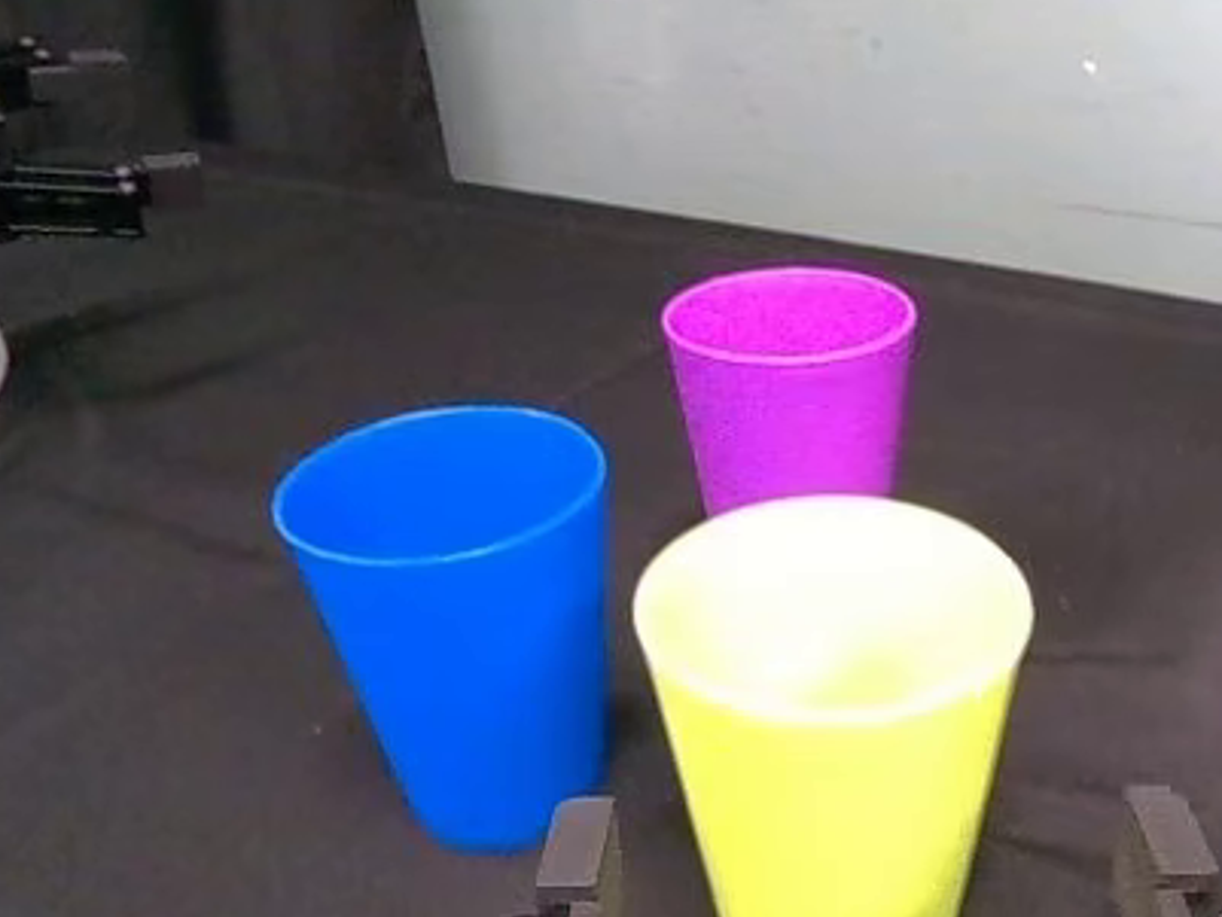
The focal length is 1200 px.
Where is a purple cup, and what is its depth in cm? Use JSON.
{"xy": [769, 428], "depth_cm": 28.6}
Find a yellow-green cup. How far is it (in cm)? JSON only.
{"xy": [830, 641], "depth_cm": 22.7}
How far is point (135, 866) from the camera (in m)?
0.26
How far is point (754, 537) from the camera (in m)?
0.21
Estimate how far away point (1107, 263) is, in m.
0.80
